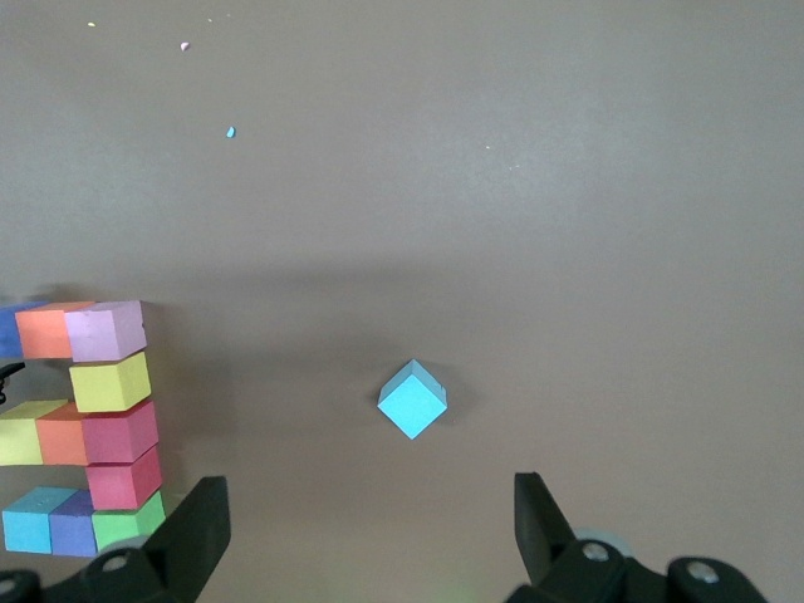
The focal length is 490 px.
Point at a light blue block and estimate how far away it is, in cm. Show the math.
Position in the image: (411, 398)
Endpoints: (391, 420), (434, 378)
Size in pixels = √((434 − 391)² + (420 − 378)²) = 60 px
True size ≈ 7.3 cm
Depth = focal length × true size / size in pixels = 490 × 7.3 / 60 = 59.6 cm
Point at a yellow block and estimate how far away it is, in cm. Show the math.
Position in the image: (20, 449)
Endpoints: (33, 401), (33, 464)
Size in pixels = 464 − 401 = 63 px
True size ≈ 8.3 cm
Depth = focal length × true size / size in pixels = 490 × 8.3 / 63 = 64.6 cm
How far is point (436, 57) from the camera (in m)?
0.553
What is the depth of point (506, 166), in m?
0.570
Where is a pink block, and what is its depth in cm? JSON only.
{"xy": [121, 486], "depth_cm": 61.2}
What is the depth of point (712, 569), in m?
0.094
